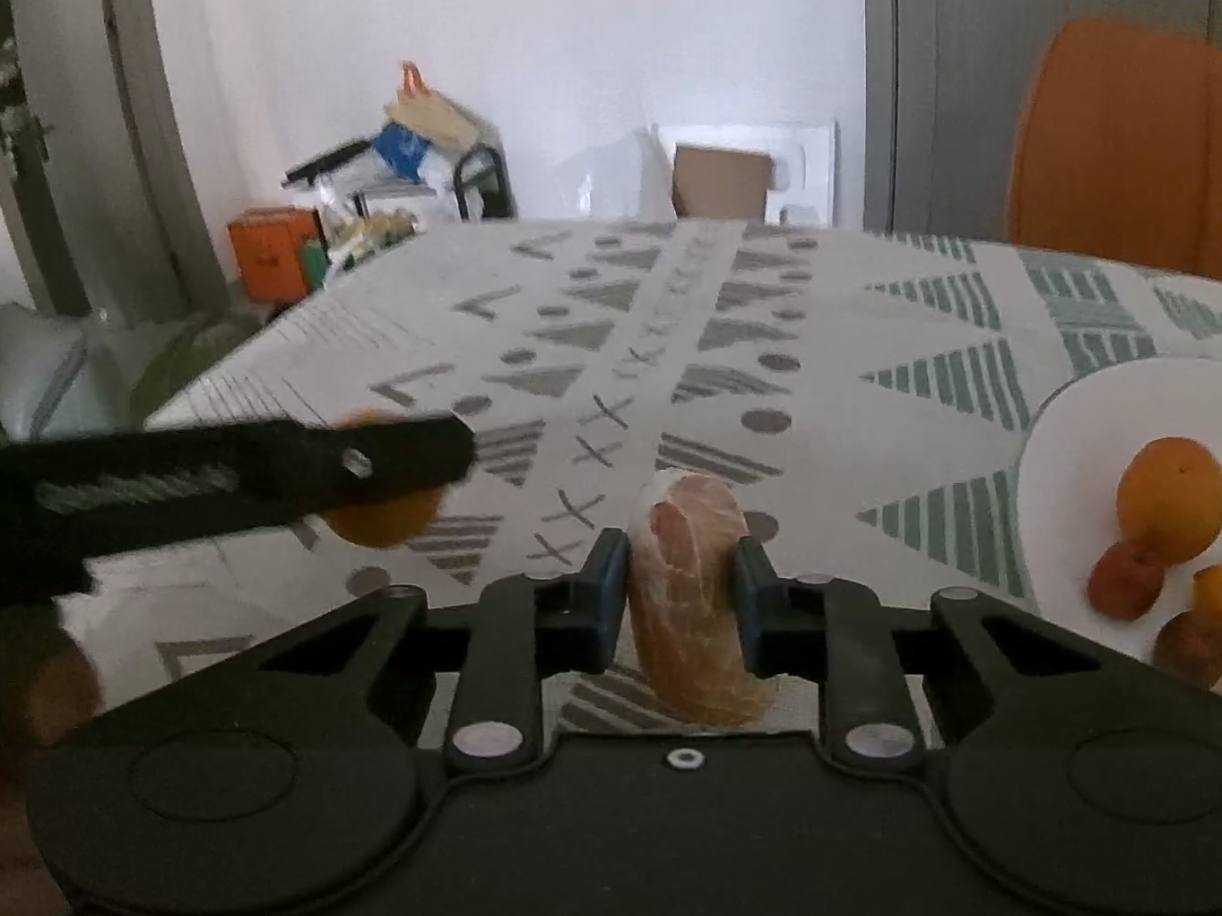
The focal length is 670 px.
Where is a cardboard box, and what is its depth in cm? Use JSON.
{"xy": [723, 179], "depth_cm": 158.8}
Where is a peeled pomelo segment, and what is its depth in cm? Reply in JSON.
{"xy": [692, 593], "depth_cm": 11.7}
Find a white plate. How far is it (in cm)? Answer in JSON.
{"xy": [1115, 414], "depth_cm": 20.4}
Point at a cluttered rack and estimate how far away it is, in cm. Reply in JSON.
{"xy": [398, 169], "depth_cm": 163.3}
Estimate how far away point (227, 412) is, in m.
0.30
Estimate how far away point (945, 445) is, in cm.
24.0
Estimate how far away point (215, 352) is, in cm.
197.4
